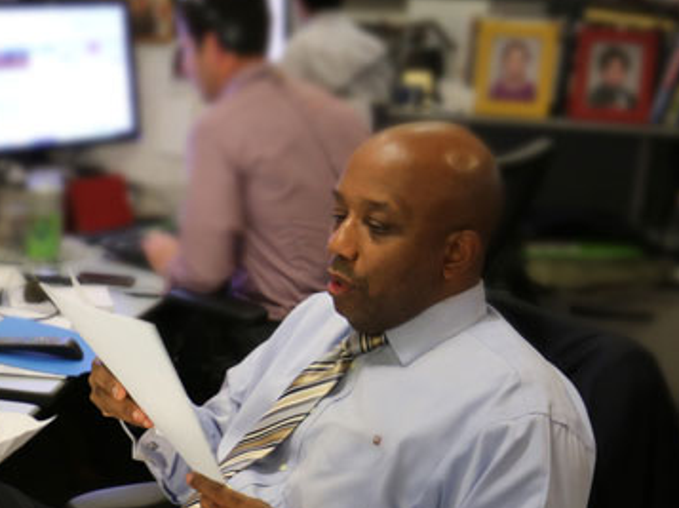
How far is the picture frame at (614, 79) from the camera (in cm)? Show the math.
Endpoints: (614, 25), (614, 123)
Actual size ≈ 23.8 cm
Apparent size = 123 − 25 = 98 px
Focal length ≈ 1270 px
Depth = focal length × actual size ÷ apparent size = 1270 × 23.8 ÷ 98 = 308.4 cm
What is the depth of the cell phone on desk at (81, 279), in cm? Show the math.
Endpoints: (25, 276), (136, 280)
Actual size ≈ 10.1 cm
Apparent size = √((136 − 25)² + (280 − 276)²) = 111 px
Depth = focal length × actual size ÷ apparent size = 1270 × 10.1 ÷ 111 = 115.6 cm
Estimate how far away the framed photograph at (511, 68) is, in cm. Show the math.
Endpoints: (516, 18), (516, 118)
Actual size ≈ 24.9 cm
Apparent size = 118 − 18 = 100 px
Depth = focal length × actual size ÷ apparent size = 1270 × 24.9 ÷ 100 = 316.2 cm
